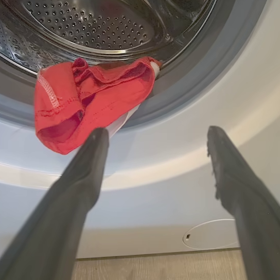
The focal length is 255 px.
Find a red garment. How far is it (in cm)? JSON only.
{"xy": [78, 97], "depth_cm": 24.8}
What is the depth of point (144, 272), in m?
0.454
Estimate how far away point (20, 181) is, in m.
0.299
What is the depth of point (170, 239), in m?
0.417
